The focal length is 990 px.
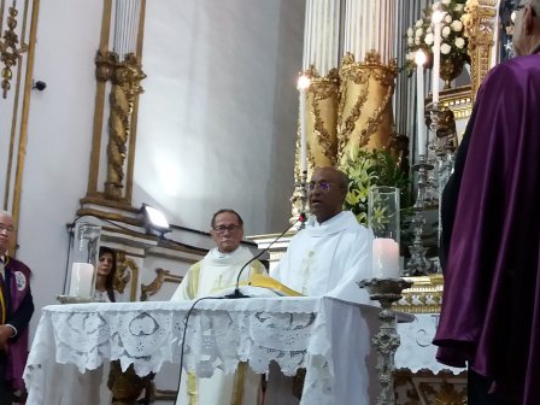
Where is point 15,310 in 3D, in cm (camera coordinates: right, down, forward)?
(-150, 64, 595)

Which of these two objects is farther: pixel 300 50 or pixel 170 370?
pixel 300 50

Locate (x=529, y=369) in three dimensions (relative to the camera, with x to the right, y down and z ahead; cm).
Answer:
(59, 38, 220)

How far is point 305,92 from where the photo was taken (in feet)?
24.4

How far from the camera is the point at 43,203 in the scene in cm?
780

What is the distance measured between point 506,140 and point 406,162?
19.4ft

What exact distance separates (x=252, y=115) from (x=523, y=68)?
279 inches

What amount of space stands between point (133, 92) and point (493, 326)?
6410 millimetres

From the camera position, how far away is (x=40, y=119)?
787 cm

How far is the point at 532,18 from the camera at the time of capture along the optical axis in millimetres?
2631

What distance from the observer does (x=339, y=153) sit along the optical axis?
7881 millimetres

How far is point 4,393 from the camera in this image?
5.82m

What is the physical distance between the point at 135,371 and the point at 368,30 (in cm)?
465

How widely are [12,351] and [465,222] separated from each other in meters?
4.03

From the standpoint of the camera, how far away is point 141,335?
3883 millimetres

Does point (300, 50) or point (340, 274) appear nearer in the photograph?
point (340, 274)

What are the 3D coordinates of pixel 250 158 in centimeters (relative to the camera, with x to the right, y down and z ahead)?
(-18, -41, 943)

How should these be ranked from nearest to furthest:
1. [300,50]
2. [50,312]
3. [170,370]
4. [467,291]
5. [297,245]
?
[467,291] → [50,312] → [297,245] → [170,370] → [300,50]

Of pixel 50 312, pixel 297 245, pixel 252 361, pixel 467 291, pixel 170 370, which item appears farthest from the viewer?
pixel 170 370

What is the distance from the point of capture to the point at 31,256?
7.63 m

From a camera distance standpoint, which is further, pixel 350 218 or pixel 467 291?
pixel 350 218

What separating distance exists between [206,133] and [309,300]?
5784mm

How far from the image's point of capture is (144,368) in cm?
387
